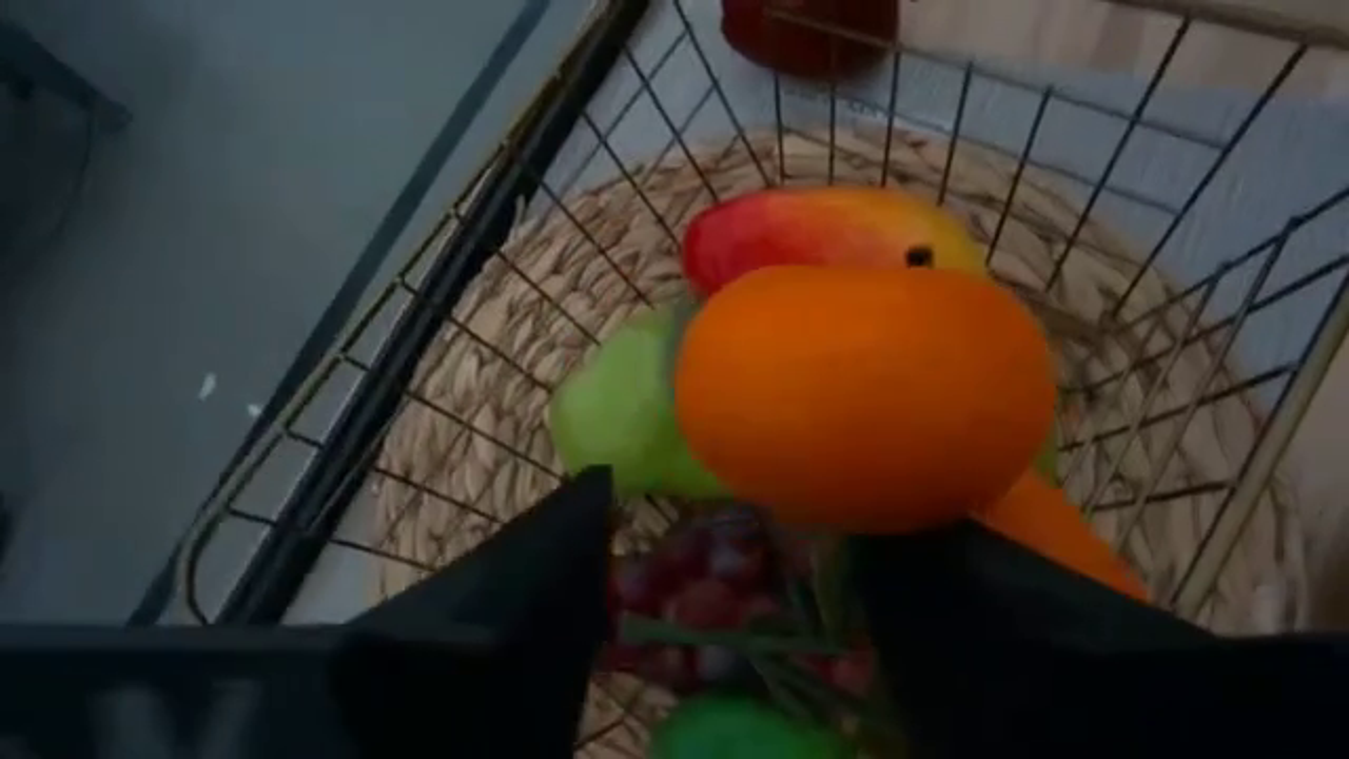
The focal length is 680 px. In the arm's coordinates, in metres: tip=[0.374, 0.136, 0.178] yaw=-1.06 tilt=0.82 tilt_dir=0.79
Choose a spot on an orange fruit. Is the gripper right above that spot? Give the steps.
Orange fruit: pixel (865, 391)
Spot straight below the gripper: (742, 504)
Error right in the image ≈ 0.020 m
Error up in the image ≈ -0.002 m
Image right, in the arm's axes = (cos(yaw), sin(yaw)) = (cos(-1.06), sin(-1.06)) = (0.489, -0.872)
Image up, in the arm's axes = (-sin(yaw), cos(yaw)) = (0.872, 0.489)
Move = error right · image right + error up · image up = 0.020 · (0.489, -0.872) + (-0.002) · (0.872, 0.489) = (0.008, -0.018) m
New position = tip + move = (0.374, 0.136) + (0.008, -0.018) = (0.382, 0.118) m
Distance to move = √(0.008² + (-0.018)²) = 0.01970 m
Lined up (within 0.02 m)? 0.01970 < 0.02, so yes
